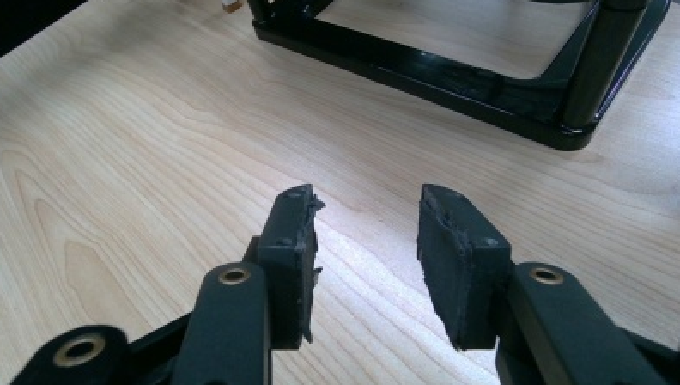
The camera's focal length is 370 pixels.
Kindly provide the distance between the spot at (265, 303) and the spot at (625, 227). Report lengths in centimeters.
18.1 centimeters

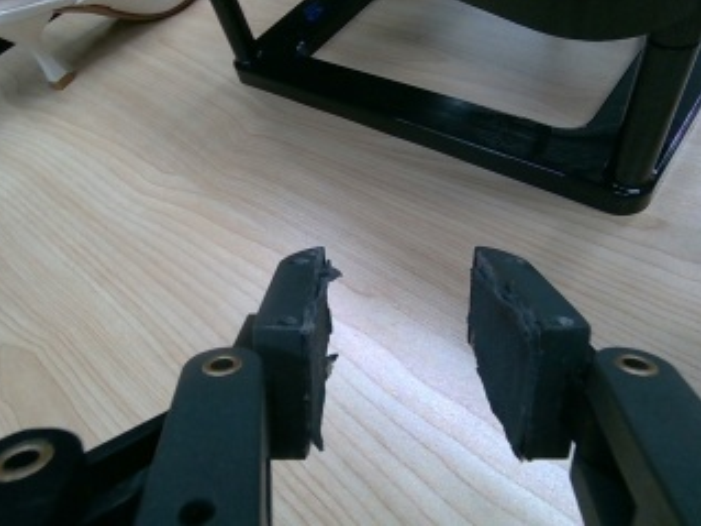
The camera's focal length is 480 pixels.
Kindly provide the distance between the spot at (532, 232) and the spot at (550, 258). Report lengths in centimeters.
1.6 centimeters

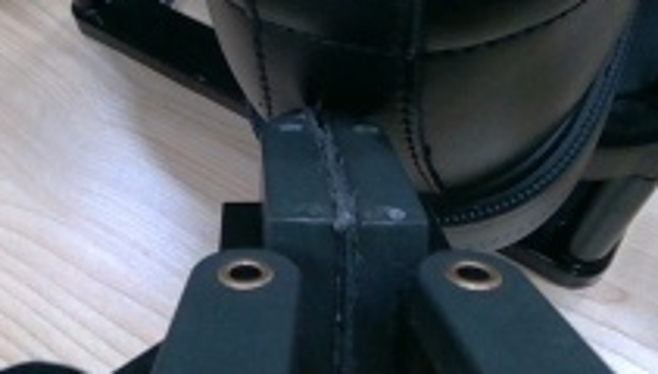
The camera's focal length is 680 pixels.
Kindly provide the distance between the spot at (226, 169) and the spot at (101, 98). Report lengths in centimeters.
7.5 centimeters

